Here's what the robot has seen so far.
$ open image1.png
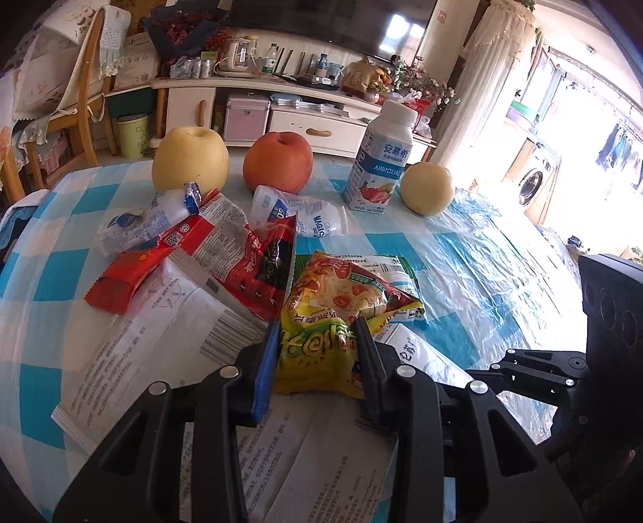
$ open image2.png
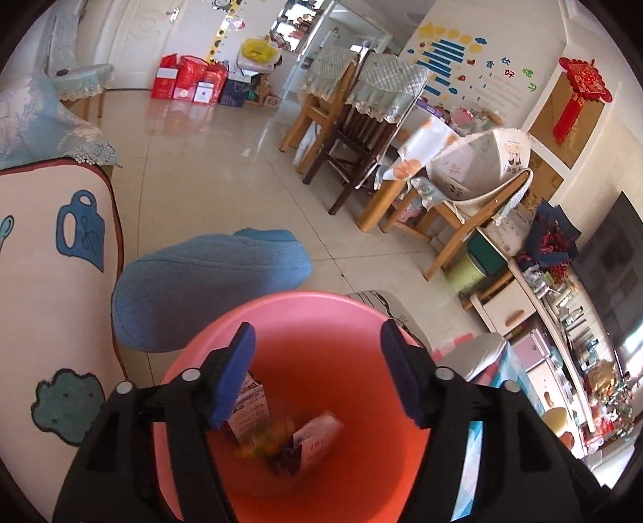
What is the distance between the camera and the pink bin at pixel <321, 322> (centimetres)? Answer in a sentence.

The picture puts the pink bin at pixel <321, 322> at a depth of 20.9 cm.

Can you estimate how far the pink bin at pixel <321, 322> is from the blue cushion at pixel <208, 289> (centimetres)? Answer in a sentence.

The direct distance between the blue cushion at pixel <208, 289> and the pink bin at pixel <321, 322> works out to 11.3 cm.

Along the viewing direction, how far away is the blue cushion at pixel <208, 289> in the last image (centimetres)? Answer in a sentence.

Seen from the camera, the blue cushion at pixel <208, 289> in the last image lies at a depth of 22.3 cm.

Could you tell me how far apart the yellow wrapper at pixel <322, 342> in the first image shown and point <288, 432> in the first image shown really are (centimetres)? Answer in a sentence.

The yellow wrapper at pixel <322, 342> in the first image shown and point <288, 432> in the first image shown sit about 4.8 cm from each other.

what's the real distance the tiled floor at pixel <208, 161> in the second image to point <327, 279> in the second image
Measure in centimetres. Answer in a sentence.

The segment joining the tiled floor at pixel <208, 161> in the second image and point <327, 279> in the second image has a length of 96.9 cm.

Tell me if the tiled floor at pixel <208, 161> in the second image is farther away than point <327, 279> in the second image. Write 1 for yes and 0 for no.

1

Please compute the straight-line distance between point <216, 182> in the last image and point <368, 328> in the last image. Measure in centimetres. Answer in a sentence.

Point <216, 182> in the last image and point <368, 328> in the last image are 117.3 cm apart.

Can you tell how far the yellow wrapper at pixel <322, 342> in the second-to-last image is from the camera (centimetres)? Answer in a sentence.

In camera coordinates, the yellow wrapper at pixel <322, 342> in the second-to-last image has a depth of 10.6 cm.

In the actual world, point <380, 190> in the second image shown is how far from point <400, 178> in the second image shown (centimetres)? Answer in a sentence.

The Euclidean distance from point <380, 190> in the second image shown to point <400, 178> in the second image shown measures 13.6 cm.

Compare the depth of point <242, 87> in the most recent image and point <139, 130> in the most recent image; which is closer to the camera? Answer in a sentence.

Between point <242, 87> in the most recent image and point <139, 130> in the most recent image, the lens is nearest to point <139, 130> in the most recent image.

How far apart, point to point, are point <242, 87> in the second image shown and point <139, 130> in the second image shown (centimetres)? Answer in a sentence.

The distance of point <242, 87> in the second image shown from point <139, 130> in the second image shown is about 149.8 cm.

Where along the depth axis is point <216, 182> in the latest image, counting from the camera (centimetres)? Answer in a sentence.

The distance from the camera to point <216, 182> in the latest image comes out to 113.5 cm.

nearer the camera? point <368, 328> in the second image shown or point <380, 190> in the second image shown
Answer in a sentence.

Of the two, point <368, 328> in the second image shown and point <380, 190> in the second image shown, the one nearest the camera is point <368, 328> in the second image shown.

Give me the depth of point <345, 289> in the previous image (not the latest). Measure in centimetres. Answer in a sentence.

Measured from the camera, point <345, 289> in the previous image (not the latest) is 13.7 cm away.

